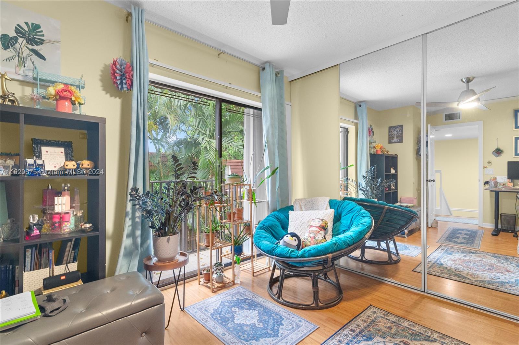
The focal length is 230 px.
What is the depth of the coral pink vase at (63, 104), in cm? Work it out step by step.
Endpoints: (55, 105), (72, 105)
Actual span ≈ 10.8 cm
Span in pixels = 72 − 55 = 17 px
Distance = focal length × actual span / span in pixels = 230 × 10.8 / 17 = 146.1 cm
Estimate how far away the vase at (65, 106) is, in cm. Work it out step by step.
Endpoints: (55, 105), (72, 105)
Actual span ≈ 10.8 cm
Span in pixels = 72 − 55 = 17 px
Distance = focal length × actual span / span in pixels = 230 × 10.8 / 17 = 146.1 cm
